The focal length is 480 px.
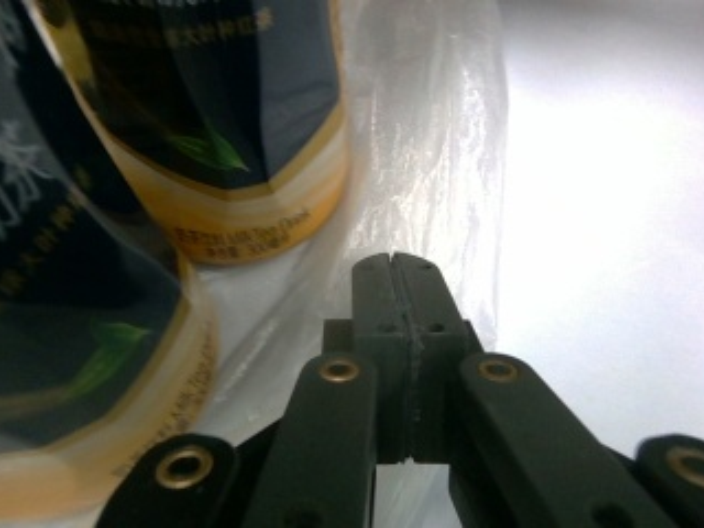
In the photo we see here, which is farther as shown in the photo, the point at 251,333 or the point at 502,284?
the point at 502,284

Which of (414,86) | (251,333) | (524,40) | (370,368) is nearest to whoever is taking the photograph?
(370,368)

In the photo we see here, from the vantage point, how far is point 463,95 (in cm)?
15.3

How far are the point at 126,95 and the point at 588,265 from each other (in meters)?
0.12

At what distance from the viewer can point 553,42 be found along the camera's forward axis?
0.587 ft

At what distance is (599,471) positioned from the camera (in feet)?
0.17

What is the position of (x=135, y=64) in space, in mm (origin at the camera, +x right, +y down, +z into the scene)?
(-34, -31, 73)

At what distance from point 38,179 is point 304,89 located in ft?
0.18

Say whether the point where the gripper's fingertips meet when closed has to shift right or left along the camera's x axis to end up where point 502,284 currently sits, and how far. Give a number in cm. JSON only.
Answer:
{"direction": "right", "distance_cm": 3.0}

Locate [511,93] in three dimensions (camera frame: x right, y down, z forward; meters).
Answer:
(0.054, -0.058, 0.161)

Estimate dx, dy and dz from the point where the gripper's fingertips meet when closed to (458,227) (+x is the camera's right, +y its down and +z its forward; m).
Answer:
(0.018, -0.015, 0.005)

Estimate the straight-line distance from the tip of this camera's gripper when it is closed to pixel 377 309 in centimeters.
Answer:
3.1

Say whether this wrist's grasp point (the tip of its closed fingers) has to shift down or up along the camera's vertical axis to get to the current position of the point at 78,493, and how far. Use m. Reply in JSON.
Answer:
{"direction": "down", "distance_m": 0.030}

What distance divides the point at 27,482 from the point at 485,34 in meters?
0.19

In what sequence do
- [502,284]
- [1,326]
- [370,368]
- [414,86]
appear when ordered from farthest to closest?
[414,86] → [502,284] → [370,368] → [1,326]

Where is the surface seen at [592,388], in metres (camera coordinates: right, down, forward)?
(0.055, 0.029, 0.110)

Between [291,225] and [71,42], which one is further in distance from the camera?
[291,225]

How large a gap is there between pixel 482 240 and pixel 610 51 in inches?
4.44

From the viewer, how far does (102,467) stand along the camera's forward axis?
0.07m

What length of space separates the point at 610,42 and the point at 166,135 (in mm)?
173

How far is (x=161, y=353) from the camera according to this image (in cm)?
7.7

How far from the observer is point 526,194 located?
139mm

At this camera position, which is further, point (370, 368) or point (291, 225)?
point (291, 225)

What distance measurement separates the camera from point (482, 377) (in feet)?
0.22

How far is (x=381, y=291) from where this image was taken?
3.44 inches

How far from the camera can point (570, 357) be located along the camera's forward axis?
113 mm
